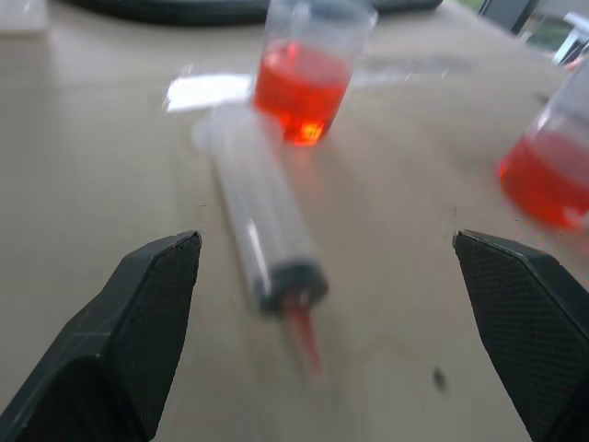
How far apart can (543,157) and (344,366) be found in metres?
0.22

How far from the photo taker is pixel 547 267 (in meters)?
0.07

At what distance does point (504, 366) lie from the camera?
76mm

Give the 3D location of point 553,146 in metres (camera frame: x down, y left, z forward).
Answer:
(-0.052, -0.181, 0.246)

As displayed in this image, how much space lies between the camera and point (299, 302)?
0.15 metres

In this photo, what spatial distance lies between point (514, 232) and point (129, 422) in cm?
27.0

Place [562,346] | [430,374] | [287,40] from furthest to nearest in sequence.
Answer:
1. [287,40]
2. [430,374]
3. [562,346]

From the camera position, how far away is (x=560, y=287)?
65mm

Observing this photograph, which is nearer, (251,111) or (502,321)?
(502,321)

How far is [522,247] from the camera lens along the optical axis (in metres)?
0.08

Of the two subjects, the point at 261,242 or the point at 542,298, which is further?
the point at 261,242

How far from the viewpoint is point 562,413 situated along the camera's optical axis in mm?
60

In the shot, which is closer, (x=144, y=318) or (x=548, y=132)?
(x=144, y=318)

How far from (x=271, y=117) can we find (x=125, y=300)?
0.20m

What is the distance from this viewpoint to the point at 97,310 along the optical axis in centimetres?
6.2

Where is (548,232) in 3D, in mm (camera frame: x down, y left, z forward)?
(7, -190, 263)

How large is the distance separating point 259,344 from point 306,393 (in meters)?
0.03

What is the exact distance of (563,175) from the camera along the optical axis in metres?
0.25

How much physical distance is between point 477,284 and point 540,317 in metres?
0.02

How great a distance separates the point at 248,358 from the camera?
0.14 m

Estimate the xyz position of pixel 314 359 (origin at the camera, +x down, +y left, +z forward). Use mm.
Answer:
(56, -9, 146)

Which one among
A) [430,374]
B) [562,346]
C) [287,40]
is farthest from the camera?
[287,40]

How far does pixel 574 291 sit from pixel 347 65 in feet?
0.68
